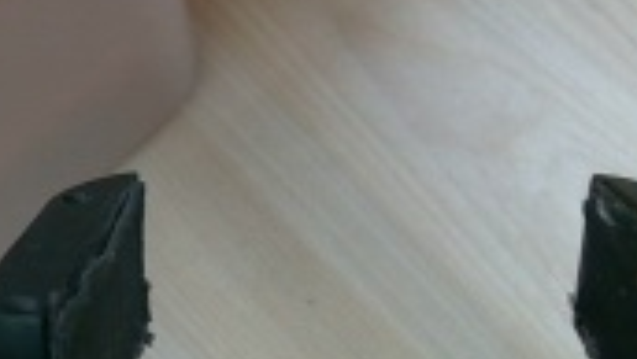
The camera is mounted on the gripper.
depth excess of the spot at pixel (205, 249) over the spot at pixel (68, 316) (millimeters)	150
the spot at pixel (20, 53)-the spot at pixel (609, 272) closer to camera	spot at pixel (609, 272)
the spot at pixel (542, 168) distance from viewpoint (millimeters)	232
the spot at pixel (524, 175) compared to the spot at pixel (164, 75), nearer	spot at pixel (164, 75)
